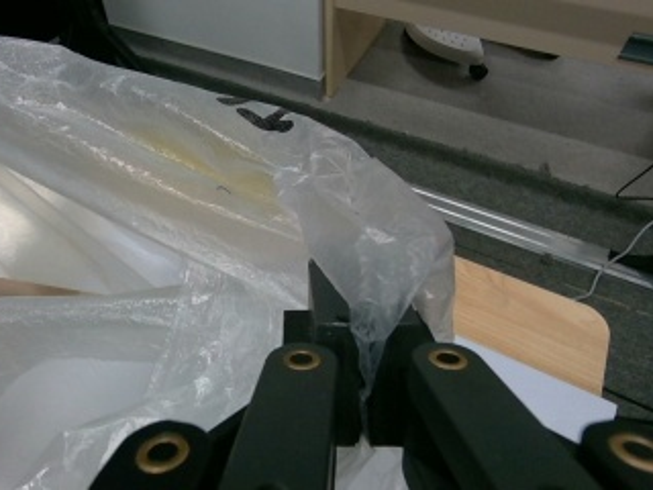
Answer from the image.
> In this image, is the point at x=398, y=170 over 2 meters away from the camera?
no
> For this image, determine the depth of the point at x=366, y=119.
153.3 centimeters
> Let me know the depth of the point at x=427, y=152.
143.5 centimeters
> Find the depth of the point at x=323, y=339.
7.8 centimeters
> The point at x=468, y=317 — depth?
43.5 centimeters
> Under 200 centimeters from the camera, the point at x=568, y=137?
yes
